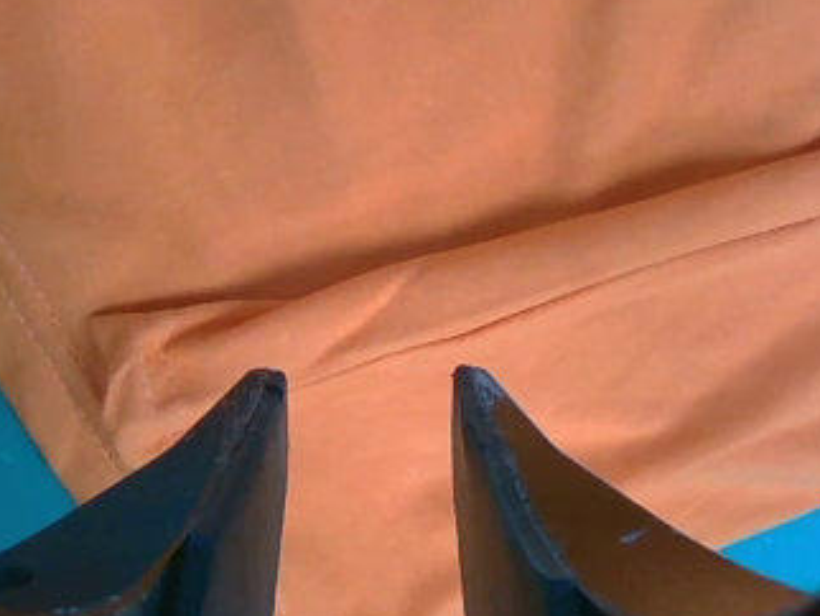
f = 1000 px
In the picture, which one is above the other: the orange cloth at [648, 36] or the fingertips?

the orange cloth at [648, 36]

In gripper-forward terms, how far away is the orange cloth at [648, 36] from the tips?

3.6 inches

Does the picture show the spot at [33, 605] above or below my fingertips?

below

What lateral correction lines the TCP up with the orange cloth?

right: 2.3 inches

